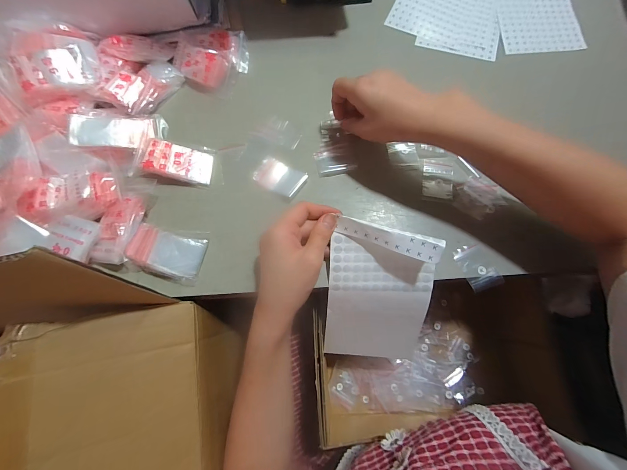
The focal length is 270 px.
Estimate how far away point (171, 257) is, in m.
0.312
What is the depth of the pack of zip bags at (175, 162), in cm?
35.6
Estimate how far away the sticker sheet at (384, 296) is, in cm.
32.6
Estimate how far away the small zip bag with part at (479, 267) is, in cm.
32.0
